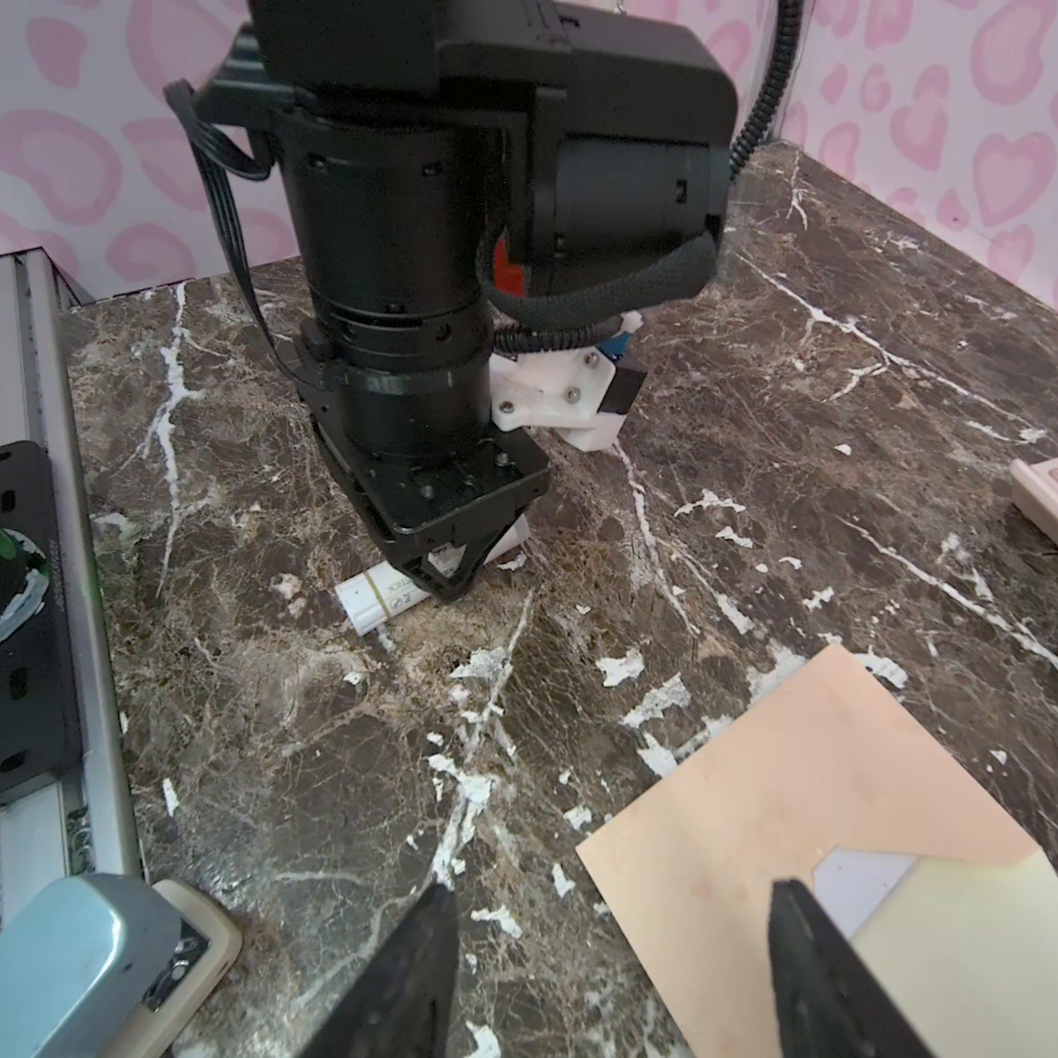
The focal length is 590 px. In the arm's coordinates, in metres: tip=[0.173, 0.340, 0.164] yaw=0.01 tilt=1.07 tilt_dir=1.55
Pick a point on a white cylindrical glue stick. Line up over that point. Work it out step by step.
White cylindrical glue stick: at (378, 592)
Going straight down, the gripper lands at: (582, 927)
Gap right in the picture ≈ -0.099 m
Gap up in the picture ≈ 0.126 m
Picture right, in the arm's axes = (cos(yaw), sin(yaw)) = (cos(0.01), sin(0.01)) = (1.000, 0.010)
Picture up, in the arm's axes = (-sin(yaw), cos(yaw)) = (-0.010, 1.000)
Move = gap right × picture right + gap up × picture up = -0.099 × (1.000, 0.010) + 0.126 × (-0.010, 1.000) = (-0.100, 0.125) m
Goal = tip + move = (0.173, 0.340) + (-0.100, 0.125) = (0.073, 0.465) m
Length of the move = √((-0.100)² + 0.125²) = 0.160 m
Lined up to begin with (within 0.02 m)? 0.160 ≥ 0.02, so no
